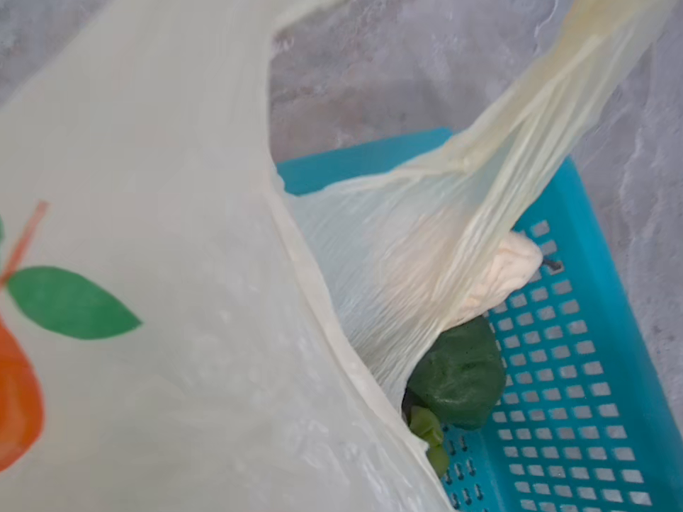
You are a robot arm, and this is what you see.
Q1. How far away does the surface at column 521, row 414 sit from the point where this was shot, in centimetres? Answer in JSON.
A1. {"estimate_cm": 34.5}

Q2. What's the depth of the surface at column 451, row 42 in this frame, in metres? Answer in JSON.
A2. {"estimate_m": 0.391}

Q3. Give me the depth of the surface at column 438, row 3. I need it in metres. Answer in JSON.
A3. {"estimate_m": 0.396}

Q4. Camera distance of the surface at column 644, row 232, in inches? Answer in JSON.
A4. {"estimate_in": 15.9}

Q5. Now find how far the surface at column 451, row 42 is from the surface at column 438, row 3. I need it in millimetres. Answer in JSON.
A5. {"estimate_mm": 31}

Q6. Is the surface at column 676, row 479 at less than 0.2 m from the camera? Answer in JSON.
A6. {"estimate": false}

